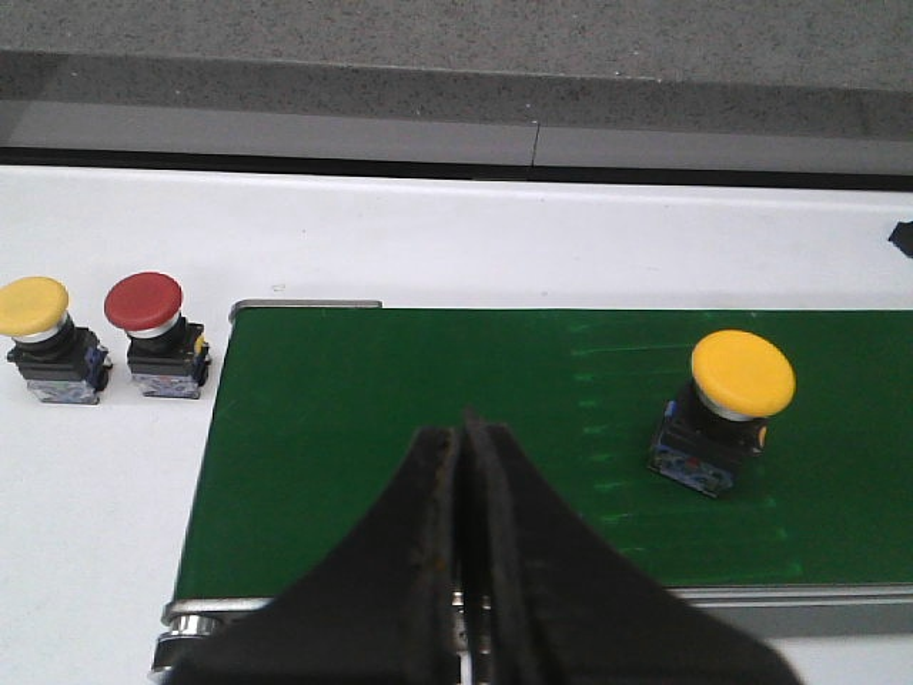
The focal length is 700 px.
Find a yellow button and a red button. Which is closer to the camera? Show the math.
Yellow button: pixel (739, 370), depth ≈ 27.5 cm
Red button: pixel (147, 298), depth ≈ 36.1 cm
Depths: 27.5 < 36.1
Closer to the camera: yellow button
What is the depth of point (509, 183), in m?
0.548
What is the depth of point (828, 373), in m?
0.360
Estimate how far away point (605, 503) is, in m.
0.310
